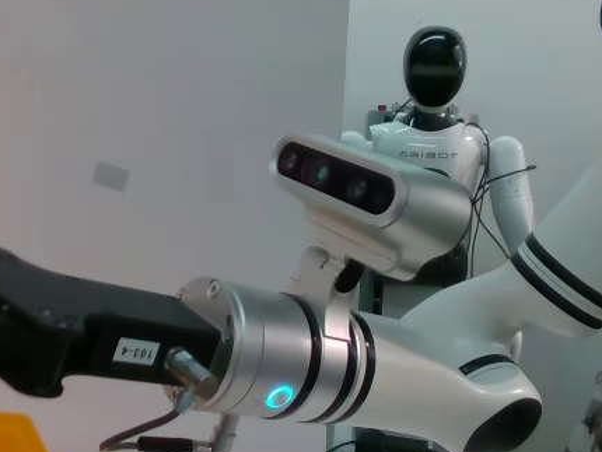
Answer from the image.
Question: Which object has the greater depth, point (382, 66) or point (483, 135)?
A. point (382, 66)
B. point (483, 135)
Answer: A

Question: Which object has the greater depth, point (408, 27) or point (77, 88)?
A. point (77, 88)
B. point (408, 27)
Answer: B

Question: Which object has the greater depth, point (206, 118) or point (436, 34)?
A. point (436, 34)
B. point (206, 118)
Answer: A

